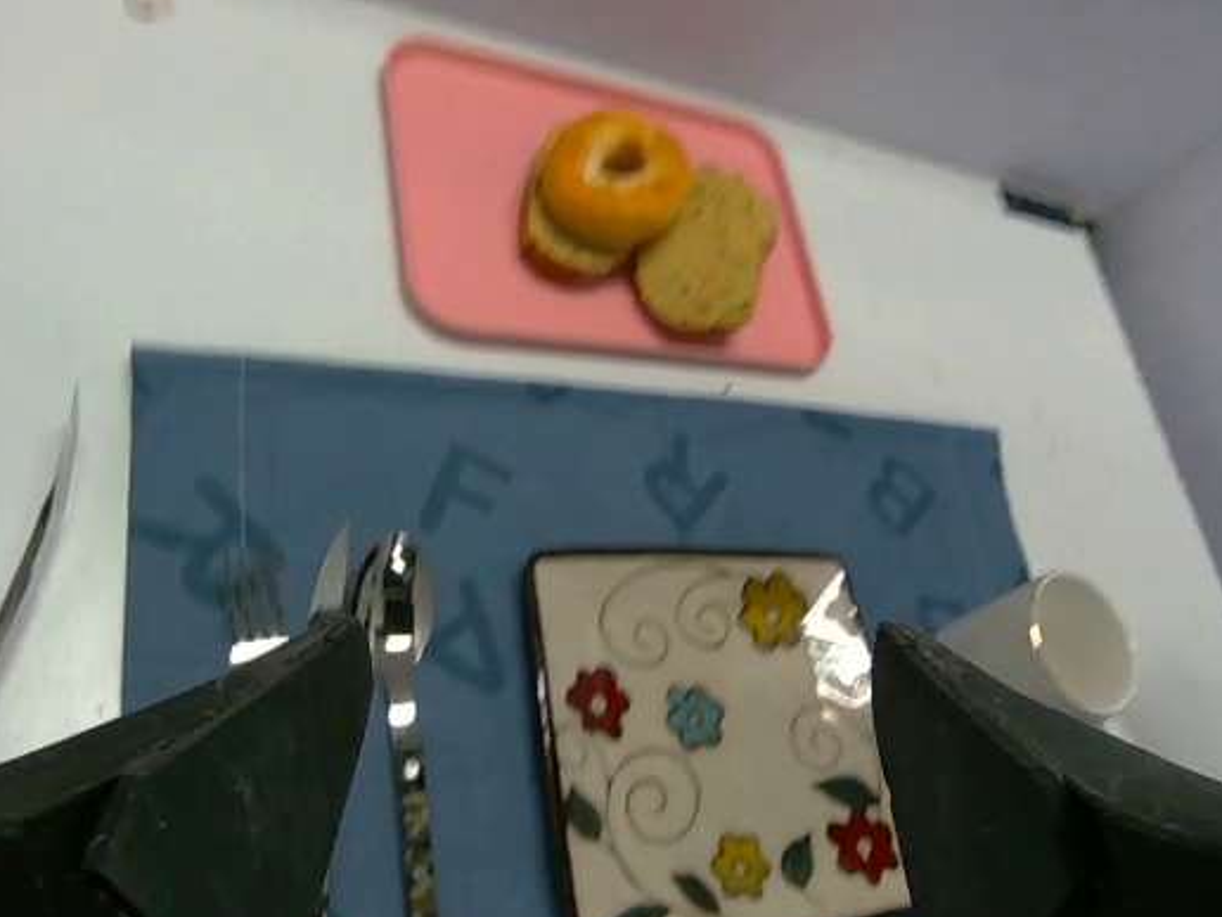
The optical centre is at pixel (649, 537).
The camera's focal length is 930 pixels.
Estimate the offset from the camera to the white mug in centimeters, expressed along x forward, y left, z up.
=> (54.6, -23.9, -6.1)
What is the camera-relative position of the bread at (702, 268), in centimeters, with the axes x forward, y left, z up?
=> (59.4, -3.3, 17.1)
